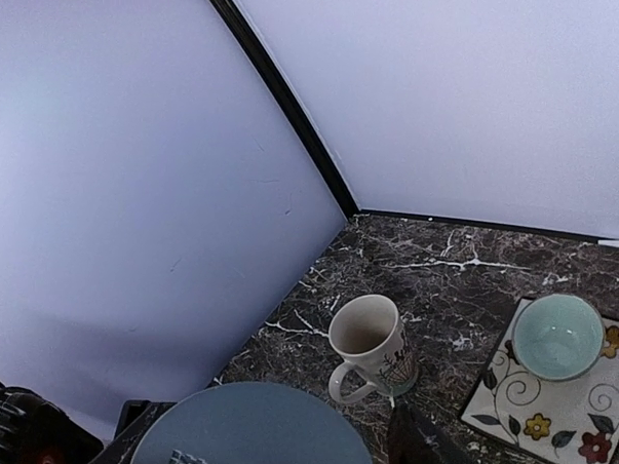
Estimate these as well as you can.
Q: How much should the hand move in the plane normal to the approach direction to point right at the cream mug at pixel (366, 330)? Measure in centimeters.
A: Aligning the claw with the cream mug at pixel (366, 330) in the gripper's frame takes 11.2 centimeters to the right and 20.6 centimeters down.
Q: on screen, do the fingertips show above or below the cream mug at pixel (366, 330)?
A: In the camera image, the fingertips are below the cream mug at pixel (366, 330).
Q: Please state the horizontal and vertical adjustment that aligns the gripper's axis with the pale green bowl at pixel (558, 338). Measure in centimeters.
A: It's 34.5 centimeters to the right and 16.0 centimeters down.
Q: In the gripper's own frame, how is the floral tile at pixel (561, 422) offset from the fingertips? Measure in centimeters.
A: The fingertips will meet the floral tile at pixel (561, 422) after a gripper-frame move of 32.4 centimeters to the right, 21.9 centimeters down and 10.6 centimeters forward.
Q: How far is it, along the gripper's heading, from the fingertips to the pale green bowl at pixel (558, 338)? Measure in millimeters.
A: Approx. 191 millimeters.
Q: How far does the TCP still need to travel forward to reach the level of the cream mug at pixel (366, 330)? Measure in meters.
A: Approximately 0.295 meters.
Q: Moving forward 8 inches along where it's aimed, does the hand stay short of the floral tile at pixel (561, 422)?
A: no
